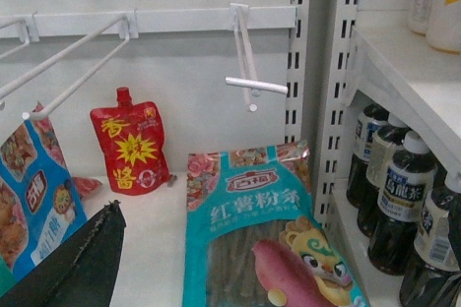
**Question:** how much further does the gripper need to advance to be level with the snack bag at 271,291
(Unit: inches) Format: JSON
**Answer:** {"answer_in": 7.6}

